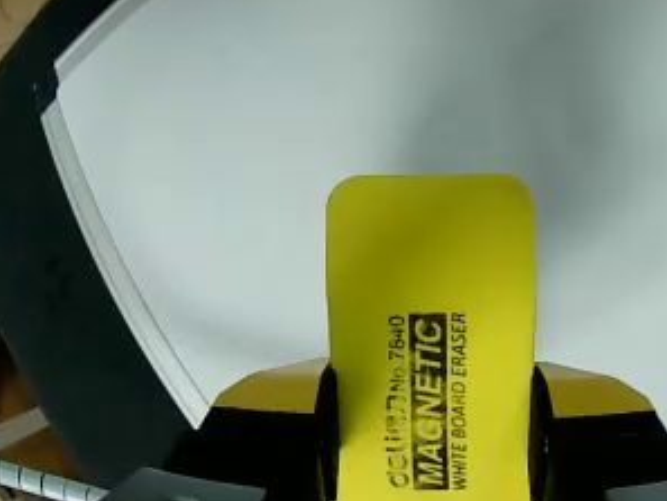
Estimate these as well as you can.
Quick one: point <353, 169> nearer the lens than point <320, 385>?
No
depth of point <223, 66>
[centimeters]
20.3
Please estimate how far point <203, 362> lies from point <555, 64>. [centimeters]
20.8
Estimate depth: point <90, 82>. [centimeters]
22.5
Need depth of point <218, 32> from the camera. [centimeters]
20.2
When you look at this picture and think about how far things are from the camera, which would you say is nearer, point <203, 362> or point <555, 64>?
point <555, 64>
